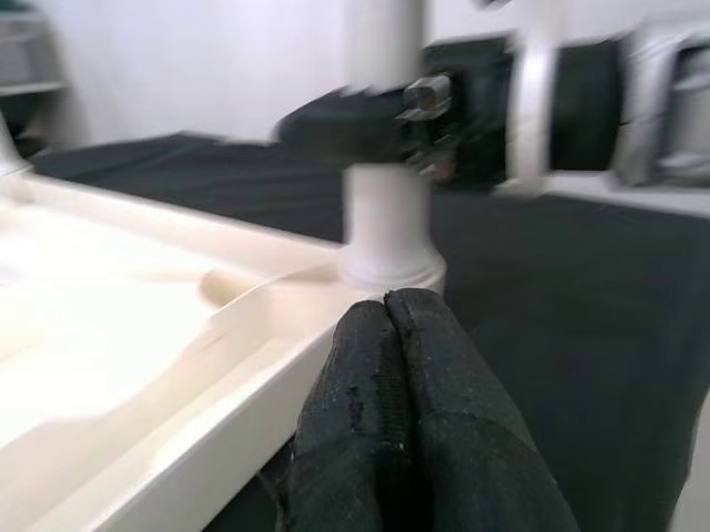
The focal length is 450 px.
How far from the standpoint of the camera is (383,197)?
8.64 inches

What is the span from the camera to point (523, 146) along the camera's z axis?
6.90 inches

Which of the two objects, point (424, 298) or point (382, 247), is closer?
point (424, 298)

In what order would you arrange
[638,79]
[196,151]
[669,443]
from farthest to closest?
[196,151] → [669,443] → [638,79]

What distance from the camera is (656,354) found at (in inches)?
10.93

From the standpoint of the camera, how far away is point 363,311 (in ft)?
0.291

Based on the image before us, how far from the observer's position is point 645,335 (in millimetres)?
293

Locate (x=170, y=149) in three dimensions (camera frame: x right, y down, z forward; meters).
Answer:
(-0.358, -0.218, 0.853)

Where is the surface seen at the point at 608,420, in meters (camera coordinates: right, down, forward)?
(0.128, 0.081, 0.232)

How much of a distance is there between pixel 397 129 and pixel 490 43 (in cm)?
4.9

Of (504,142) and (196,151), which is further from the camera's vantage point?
(196,151)

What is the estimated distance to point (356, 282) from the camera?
0.250m

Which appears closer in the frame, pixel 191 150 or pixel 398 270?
pixel 398 270

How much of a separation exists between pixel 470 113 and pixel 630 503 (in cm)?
17.9

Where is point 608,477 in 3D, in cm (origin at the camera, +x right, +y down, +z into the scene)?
(11.3, 9.7, 20.5)

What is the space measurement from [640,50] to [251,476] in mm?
220

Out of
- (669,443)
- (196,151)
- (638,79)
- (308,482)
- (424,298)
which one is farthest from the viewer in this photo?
(196,151)

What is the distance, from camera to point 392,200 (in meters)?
0.220

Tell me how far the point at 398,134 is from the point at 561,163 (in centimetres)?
6.7

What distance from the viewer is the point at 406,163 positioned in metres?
0.196

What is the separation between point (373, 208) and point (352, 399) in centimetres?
17.0

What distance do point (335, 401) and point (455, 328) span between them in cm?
2.8

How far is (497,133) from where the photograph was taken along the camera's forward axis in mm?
179
